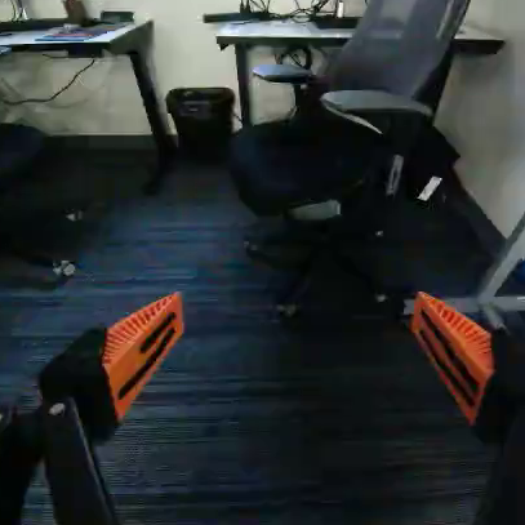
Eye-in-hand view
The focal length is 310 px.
[request] Please work out how wide the black bin is. [m]
[reply] Approximately 0.33 m.
